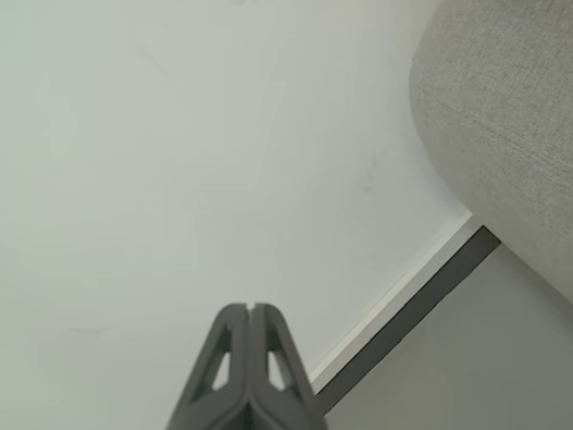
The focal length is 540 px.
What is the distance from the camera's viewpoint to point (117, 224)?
0.593 metres

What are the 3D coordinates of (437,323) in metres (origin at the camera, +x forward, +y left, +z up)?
(0.714, -0.203, -0.148)

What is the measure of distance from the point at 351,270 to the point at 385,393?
18.8 cm

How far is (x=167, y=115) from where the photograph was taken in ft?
1.823

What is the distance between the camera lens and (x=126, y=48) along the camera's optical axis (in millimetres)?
523

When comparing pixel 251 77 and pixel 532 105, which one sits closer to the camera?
pixel 532 105

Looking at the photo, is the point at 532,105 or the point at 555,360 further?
the point at 555,360

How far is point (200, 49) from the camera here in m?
0.537

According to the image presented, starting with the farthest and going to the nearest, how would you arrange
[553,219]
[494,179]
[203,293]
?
[203,293] > [494,179] > [553,219]

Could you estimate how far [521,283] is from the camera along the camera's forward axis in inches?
25.51

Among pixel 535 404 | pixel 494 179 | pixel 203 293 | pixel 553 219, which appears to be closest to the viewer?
pixel 553 219

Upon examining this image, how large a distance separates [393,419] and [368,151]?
13.79 inches

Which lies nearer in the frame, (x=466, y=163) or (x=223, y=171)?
(x=466, y=163)

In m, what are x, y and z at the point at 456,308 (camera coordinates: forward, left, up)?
(0.706, -0.224, -0.125)

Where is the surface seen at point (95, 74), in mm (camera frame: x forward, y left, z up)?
(526, 189, 137)

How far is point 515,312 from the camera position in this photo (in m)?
0.633

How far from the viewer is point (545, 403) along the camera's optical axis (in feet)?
1.774

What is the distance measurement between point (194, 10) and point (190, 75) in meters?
0.059

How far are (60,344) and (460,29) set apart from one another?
1.843 ft

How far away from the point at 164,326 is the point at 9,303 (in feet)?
0.617

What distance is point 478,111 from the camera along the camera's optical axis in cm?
33.6

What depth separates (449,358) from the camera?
26.29 inches

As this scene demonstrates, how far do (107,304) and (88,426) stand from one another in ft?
0.700
